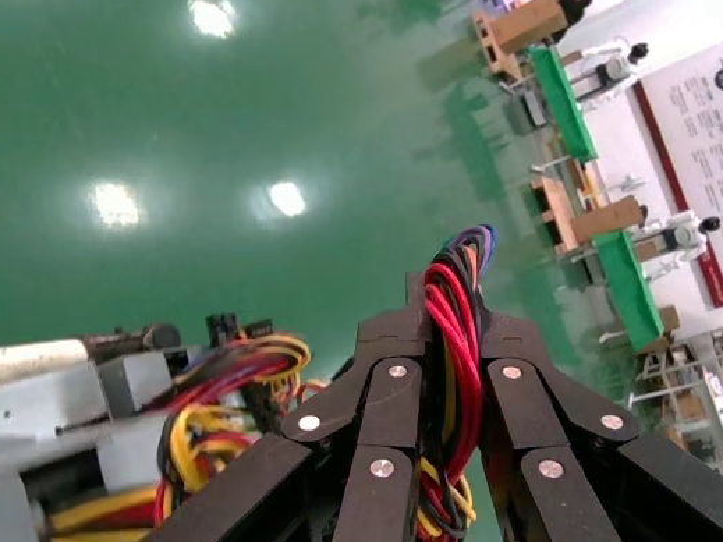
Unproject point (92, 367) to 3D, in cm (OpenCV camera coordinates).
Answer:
(-15.3, 5.5, 35.5)

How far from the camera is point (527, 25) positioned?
5.91m

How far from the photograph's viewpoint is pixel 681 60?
6410 millimetres

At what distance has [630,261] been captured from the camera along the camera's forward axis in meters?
5.98

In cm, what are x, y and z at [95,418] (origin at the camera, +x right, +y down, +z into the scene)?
(-14.7, 8.2, 34.5)

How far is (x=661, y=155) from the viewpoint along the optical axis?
6625 mm

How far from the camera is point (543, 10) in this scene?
19.161ft

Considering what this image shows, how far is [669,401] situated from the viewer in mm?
6219

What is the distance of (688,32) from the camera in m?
6.35

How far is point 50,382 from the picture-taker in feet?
1.09

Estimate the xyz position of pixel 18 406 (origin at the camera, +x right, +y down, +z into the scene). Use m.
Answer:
(-0.173, 0.069, 0.317)

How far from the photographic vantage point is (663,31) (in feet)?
21.11
